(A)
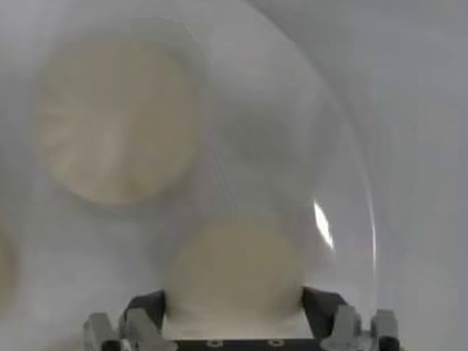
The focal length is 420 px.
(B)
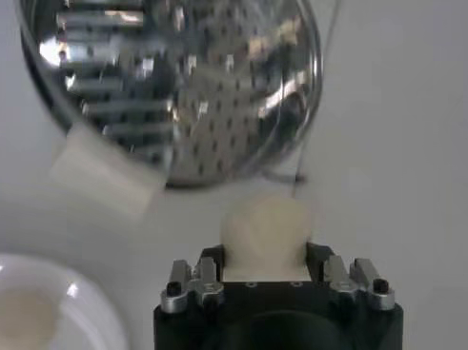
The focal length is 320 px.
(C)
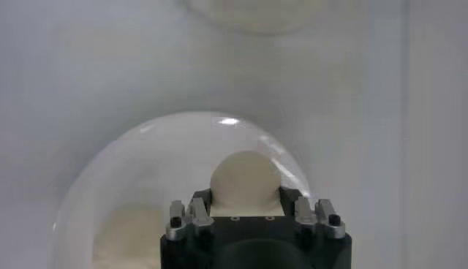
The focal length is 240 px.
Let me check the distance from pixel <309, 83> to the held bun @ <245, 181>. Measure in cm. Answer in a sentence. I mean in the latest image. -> The vector from pixel <309, 83> to the held bun @ <245, 181> has a length of 19.9 cm.
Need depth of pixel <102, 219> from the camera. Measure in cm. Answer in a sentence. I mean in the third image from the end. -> The picture puts pixel <102, 219> at a depth of 20.9 cm.
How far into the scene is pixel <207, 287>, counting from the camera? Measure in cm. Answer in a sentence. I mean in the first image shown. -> Relative to the camera, pixel <207, 287> sits at a depth of 22.2 cm.
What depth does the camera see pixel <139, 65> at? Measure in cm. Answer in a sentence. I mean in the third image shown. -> Relative to the camera, pixel <139, 65> sits at a depth of 28.6 cm.
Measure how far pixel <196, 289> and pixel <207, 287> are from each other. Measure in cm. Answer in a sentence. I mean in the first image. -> The Euclidean distance from pixel <196, 289> to pixel <207, 287> measures 0.6 cm.
